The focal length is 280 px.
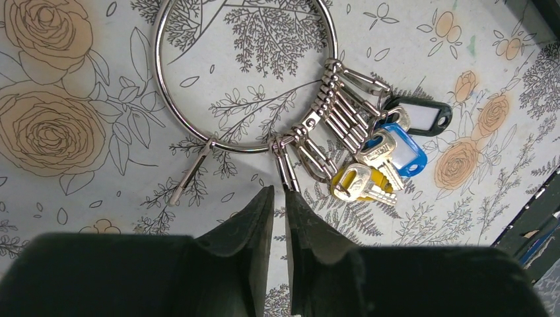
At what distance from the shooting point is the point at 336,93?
5.72 inches

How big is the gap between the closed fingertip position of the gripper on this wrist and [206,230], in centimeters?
4.5

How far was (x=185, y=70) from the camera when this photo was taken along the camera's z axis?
122mm

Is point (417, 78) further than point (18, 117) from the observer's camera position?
Yes

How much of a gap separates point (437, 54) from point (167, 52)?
144 mm

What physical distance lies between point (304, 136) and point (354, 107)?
3.3 cm

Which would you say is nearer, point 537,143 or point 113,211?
point 113,211

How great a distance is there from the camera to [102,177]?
0.128 m

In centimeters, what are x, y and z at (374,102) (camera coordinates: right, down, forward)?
(5.2, -3.3, 15.9)

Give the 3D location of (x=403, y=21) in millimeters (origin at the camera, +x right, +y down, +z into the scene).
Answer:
(63, -72, 145)

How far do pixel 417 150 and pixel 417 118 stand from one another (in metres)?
0.019

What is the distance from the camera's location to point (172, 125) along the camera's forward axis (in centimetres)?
12.9

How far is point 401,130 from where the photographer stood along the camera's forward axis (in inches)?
6.47

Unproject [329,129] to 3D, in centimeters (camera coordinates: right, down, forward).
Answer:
(2.7, -1.8, 15.5)

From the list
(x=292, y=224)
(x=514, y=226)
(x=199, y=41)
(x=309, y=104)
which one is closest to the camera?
(x=292, y=224)

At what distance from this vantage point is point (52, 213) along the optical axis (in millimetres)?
127

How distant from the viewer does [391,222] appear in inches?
8.03

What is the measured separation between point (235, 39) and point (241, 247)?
0.299ft

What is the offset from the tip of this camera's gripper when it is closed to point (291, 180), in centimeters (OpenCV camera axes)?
(0.8, -0.9, 0.3)

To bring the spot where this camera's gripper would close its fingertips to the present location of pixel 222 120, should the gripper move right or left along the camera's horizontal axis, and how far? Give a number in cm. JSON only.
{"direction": "left", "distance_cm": 2.6}

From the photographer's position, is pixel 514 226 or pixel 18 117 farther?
pixel 514 226

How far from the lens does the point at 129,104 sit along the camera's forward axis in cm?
12.0

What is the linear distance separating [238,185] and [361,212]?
88 mm

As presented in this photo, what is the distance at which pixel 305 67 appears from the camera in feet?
0.453

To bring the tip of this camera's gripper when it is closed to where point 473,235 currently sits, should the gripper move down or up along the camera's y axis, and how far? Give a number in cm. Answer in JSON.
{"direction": "down", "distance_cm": 4.6}

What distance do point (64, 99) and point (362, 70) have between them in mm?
136

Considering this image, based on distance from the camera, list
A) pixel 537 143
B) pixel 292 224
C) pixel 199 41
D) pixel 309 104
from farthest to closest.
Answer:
pixel 537 143 → pixel 309 104 → pixel 199 41 → pixel 292 224
